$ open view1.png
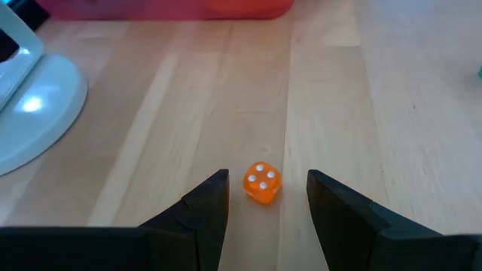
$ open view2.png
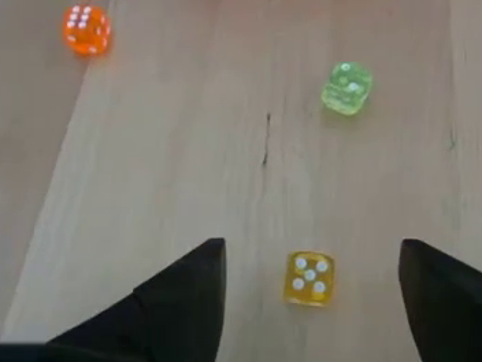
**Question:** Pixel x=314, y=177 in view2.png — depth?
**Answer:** approximately 15.9 centimeters

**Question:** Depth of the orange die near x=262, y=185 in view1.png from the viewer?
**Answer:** approximately 11.6 centimeters

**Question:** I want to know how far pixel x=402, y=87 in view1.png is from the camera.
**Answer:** approximately 15.0 centimeters

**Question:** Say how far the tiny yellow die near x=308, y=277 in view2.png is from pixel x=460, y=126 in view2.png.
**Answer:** approximately 8.2 centimeters

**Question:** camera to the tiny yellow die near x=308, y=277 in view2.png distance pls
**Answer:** approximately 14.3 centimeters

